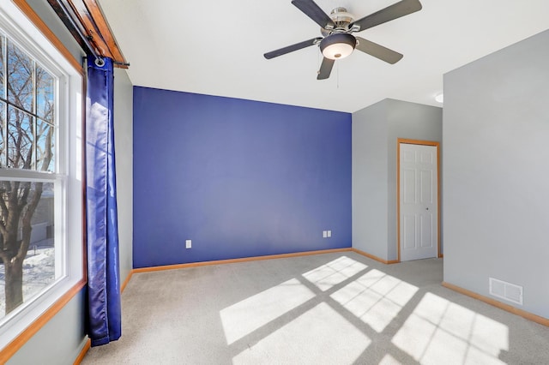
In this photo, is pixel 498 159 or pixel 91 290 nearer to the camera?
pixel 91 290

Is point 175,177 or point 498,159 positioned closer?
point 498,159

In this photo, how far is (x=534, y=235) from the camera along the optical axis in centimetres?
231

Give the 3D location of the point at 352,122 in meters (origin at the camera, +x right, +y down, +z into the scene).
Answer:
(1.51, -1.16, 4.82)

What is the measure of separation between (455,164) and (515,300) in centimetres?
151

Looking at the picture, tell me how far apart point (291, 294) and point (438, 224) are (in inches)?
124

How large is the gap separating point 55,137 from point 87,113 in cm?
26

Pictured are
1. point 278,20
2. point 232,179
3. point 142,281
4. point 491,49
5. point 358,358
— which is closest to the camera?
point 358,358

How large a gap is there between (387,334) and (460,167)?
214 cm

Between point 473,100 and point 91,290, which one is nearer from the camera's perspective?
point 91,290

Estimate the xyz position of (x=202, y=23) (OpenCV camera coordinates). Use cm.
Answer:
(-62, -139, 215)

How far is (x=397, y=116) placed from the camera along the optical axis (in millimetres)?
4016

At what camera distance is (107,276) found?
1896 mm

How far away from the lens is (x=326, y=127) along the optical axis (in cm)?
463

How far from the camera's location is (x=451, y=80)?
3029 mm

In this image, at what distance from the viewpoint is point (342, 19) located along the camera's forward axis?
1.92 meters

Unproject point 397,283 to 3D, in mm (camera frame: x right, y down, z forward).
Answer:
(1560, 1277, 3129)

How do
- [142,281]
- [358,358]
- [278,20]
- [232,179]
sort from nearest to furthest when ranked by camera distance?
1. [358,358]
2. [278,20]
3. [142,281]
4. [232,179]

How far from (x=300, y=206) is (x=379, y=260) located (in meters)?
1.56

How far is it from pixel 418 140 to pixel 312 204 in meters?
2.08

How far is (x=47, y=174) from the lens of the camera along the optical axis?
1.58 metres

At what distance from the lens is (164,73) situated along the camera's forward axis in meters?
3.12

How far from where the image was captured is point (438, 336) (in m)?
2.02
